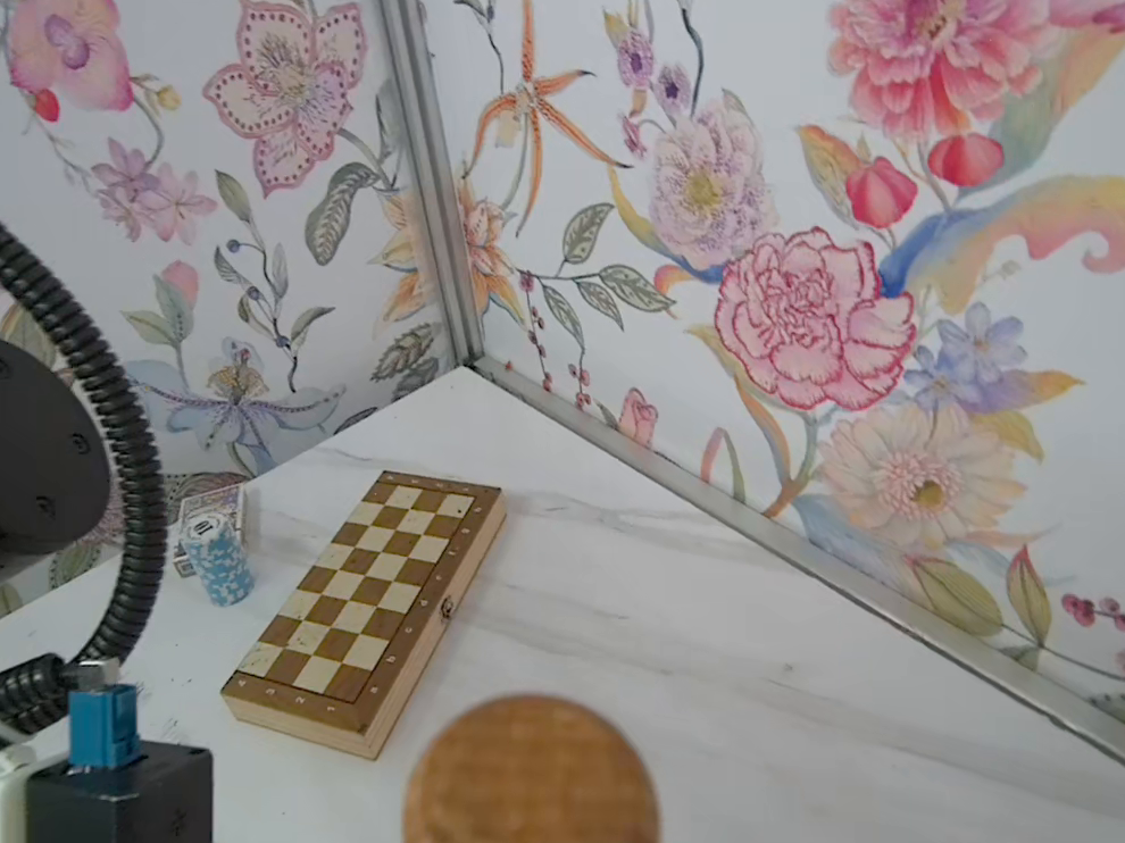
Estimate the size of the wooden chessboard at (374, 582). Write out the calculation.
Actual span ≈ 24.1 cm
Edge pixels: (293, 734), (431, 478)
Span in pixels = √((431 - 293)² + (734 - 478)²) = 291 px
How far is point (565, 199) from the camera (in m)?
0.692
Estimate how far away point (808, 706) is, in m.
0.496
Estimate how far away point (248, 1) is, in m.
0.668
